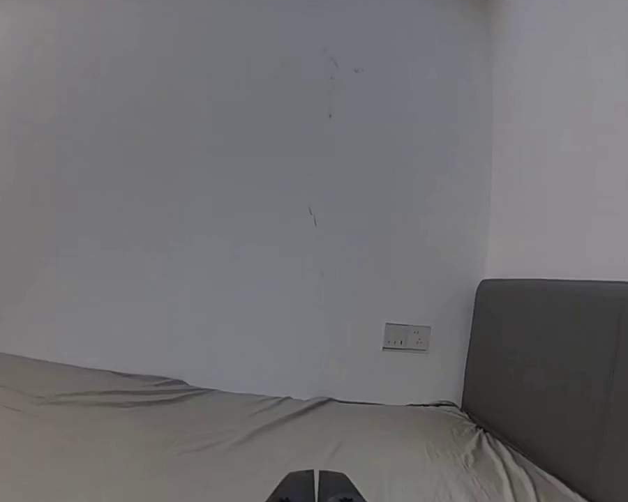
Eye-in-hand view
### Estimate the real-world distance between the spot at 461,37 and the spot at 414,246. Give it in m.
0.96 m.

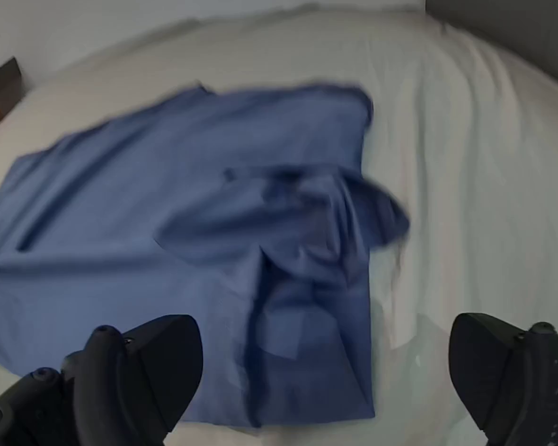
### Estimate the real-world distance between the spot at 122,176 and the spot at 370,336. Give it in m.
0.31 m.

